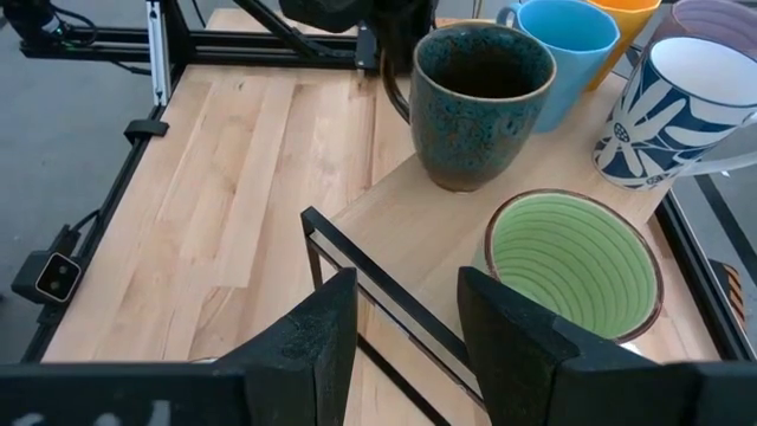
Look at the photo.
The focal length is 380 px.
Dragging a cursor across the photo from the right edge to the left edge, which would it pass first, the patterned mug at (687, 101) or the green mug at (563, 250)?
the patterned mug
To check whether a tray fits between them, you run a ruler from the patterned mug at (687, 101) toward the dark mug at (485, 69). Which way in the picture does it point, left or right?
left
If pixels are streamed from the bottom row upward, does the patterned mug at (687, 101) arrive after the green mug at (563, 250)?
yes
